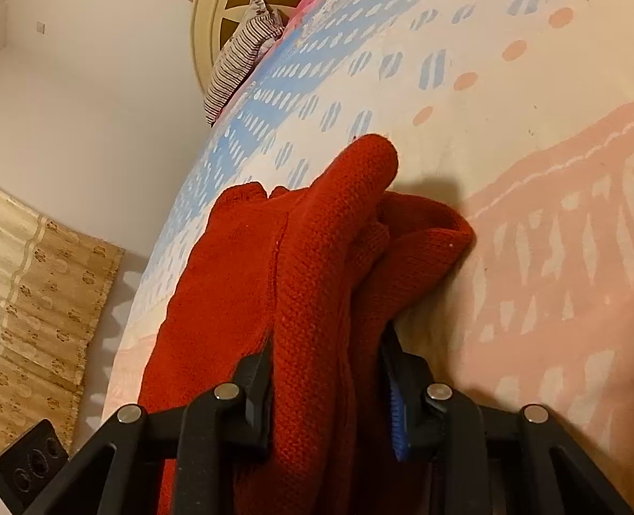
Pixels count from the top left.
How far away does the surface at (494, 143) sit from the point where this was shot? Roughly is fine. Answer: 0.11 m
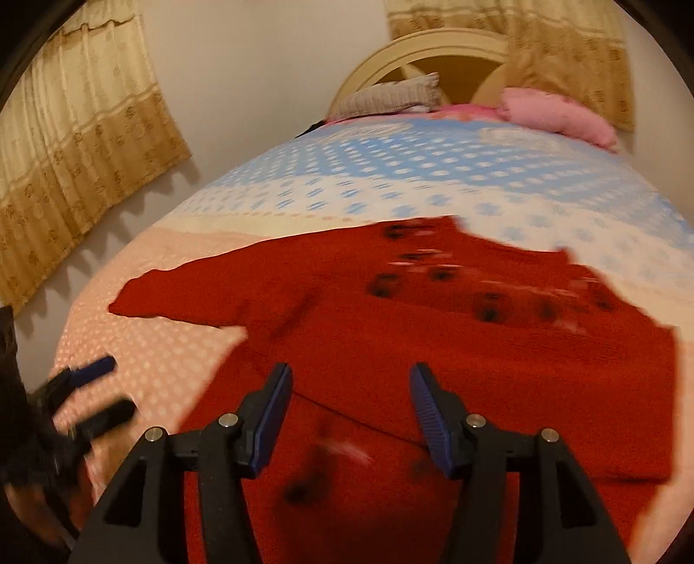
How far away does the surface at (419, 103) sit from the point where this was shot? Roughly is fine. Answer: 1.11 m
